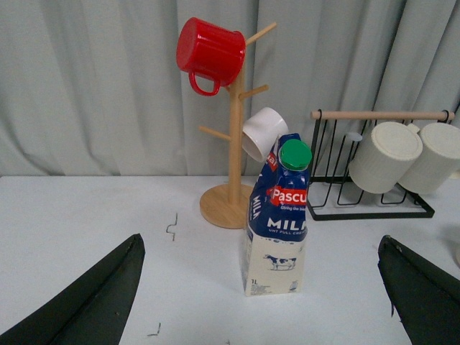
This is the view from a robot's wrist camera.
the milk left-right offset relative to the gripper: 3.8 centimeters right
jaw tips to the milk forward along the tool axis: 14.5 centimeters
